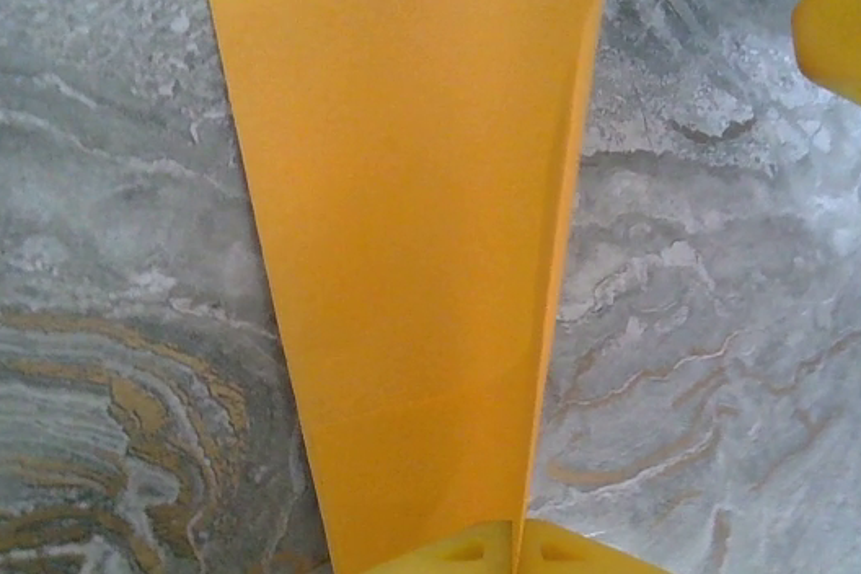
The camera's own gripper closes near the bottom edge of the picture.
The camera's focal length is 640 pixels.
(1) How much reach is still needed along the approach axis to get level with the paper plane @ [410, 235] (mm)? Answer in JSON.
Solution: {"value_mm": 51}
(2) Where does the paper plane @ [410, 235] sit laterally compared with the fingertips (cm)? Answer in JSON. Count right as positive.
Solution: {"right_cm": -2}
